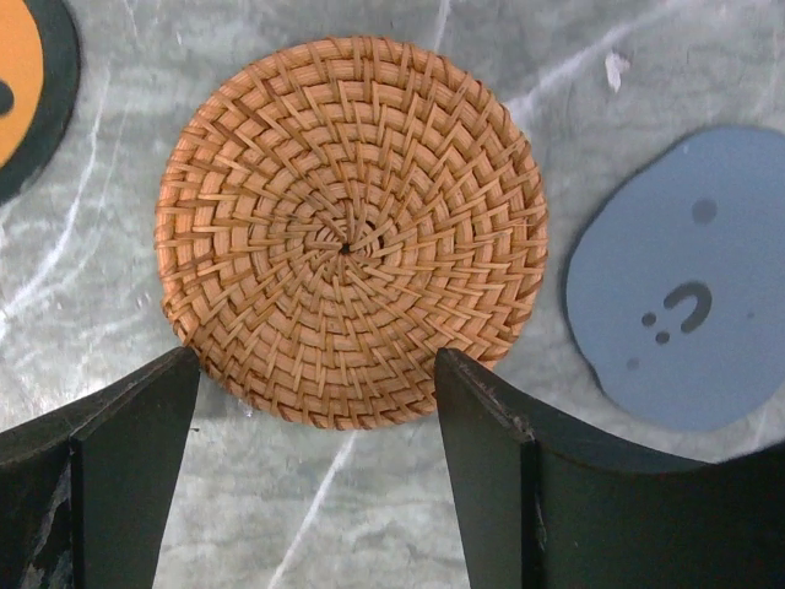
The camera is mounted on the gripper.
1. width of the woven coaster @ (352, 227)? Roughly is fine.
0.10 m
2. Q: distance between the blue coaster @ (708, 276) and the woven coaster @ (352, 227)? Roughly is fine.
0.11 m
